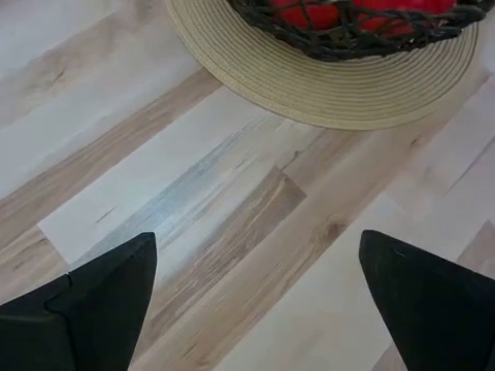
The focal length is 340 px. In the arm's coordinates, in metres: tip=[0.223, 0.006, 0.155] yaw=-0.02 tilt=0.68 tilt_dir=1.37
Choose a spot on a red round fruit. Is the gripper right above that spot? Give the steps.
Red round fruit: at (322, 24)
Going straight down, the gripper lands at: (210, 278)
Gap right in the image ≈ 0.081 m
Gap up in the image ≈ 0.199 m
Image right, in the arm's axes = (cos(yaw), sin(yaw)) = (cos(-0.02), sin(-0.02)) = (1.000, -0.020)
Image up, in the arm's axes = (-sin(yaw), cos(yaw)) = (0.020, 1.000)
Move = gap right × image right + gap up × image up = 0.081 × (1.000, -0.020) + 0.199 × (0.020, 1.000) = (0.085, 0.197) m
New position = tip + move = (0.223, 0.006) + (0.085, 0.197) = (0.308, 0.203) m
Distance to move = √(0.085² + 0.197²) = 0.215 m
Lined up (within 0.02 m)? 0.215 ≥ 0.02, so no
